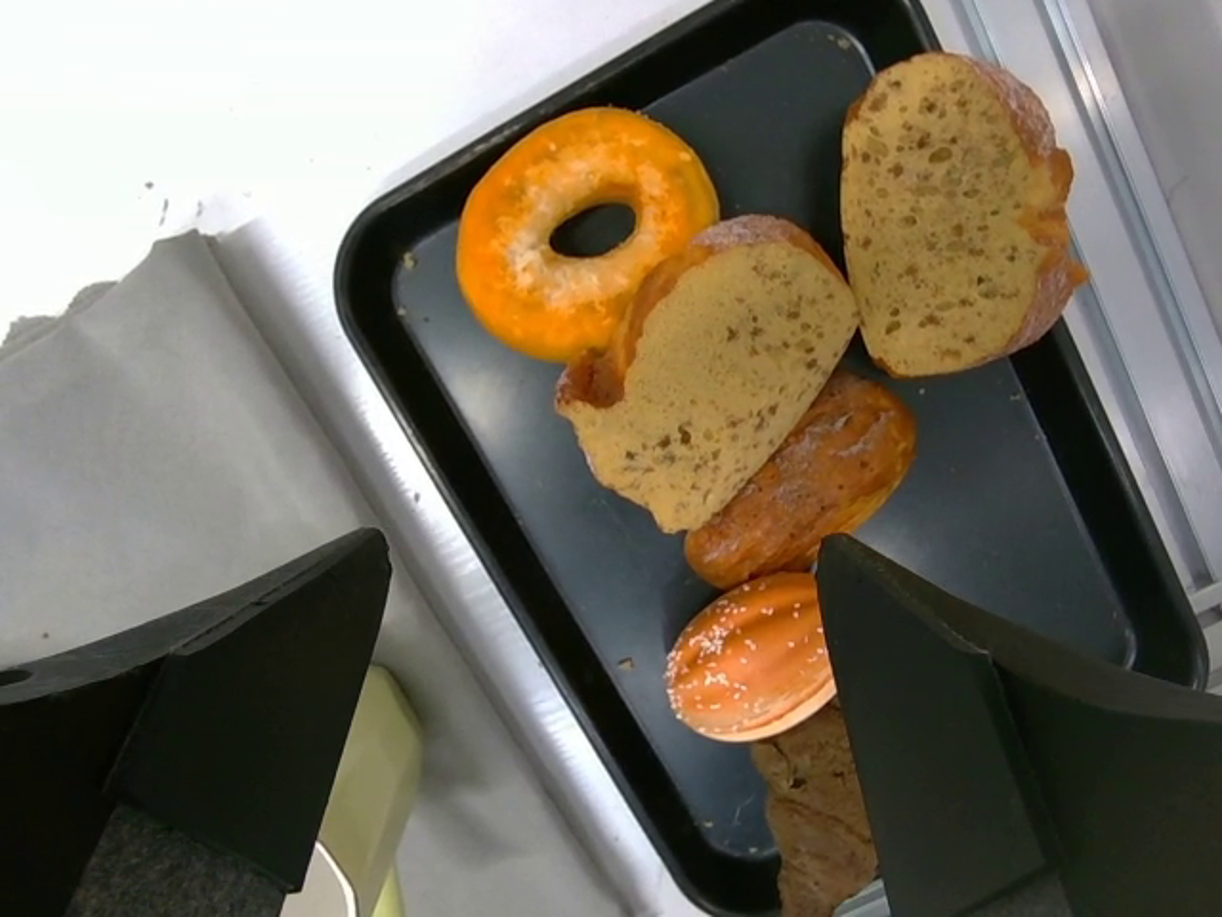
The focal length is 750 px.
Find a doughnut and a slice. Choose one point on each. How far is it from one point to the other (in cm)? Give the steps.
Doughnut: pixel (548, 304), depth ~ 26.8 cm
Slice: pixel (957, 176), depth ~ 25.4 cm
Offset in the image plane ~ 14.7 cm
Depth offset = 26.8 - 25.4 = 1.4 cm
Total distance = sqrt(offset in the image plane**2 + depth offset**2) = sqrt(14.7**2 + 1.4**2) = 14.8 cm
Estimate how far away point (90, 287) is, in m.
0.31
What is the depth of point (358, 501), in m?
0.30
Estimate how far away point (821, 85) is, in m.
0.29
